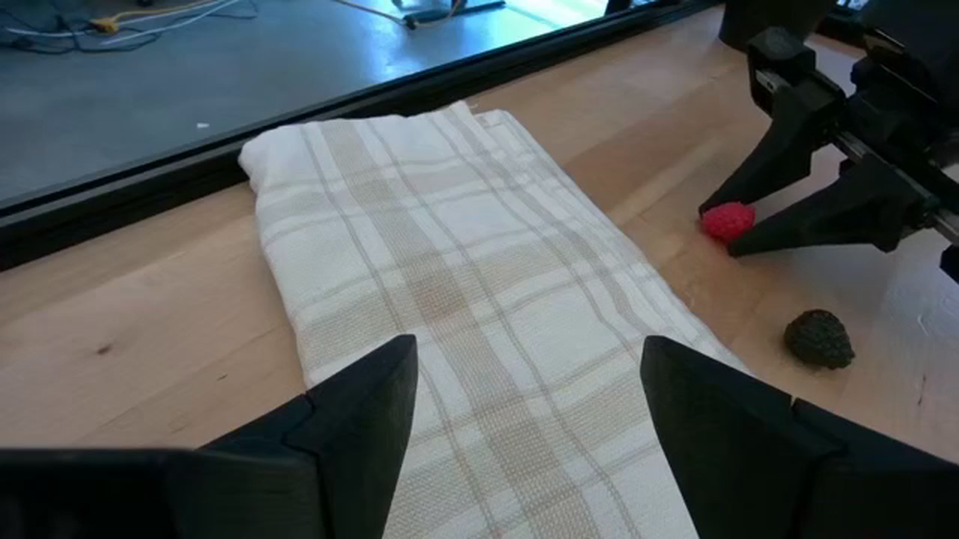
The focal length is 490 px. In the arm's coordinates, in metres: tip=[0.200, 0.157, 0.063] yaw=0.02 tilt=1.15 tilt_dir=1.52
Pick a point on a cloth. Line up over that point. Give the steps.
Cloth: pixel (438, 240)
Going straight down, the gripper lands at: (482, 496)
Offset right in the picture ≈ -0.024 m
Offset up in the picture ≈ 0.122 m
Picture right, in the arm's axes = (cos(yaw), sin(yaw)) = (cos(0.02), sin(0.02)) = (1.000, 0.020)
Picture up, in the arm's axes = (-sin(yaw), cos(yaw)) = (-0.020, 1.000)
Move = offset right × picture right + offset up × picture up = -0.024 × (1.000, 0.020) + 0.122 × (-0.020, 1.000) = (-0.026, 0.122) m
Goal = tip + move = (0.200, 0.157) + (-0.026, 0.122) = (0.174, 0.279) m
Distance to move = √((-0.026)² + 0.122²) = 0.125 m
Already lined up (within 0.02 m)? 0.125 ≥ 0.02, so no
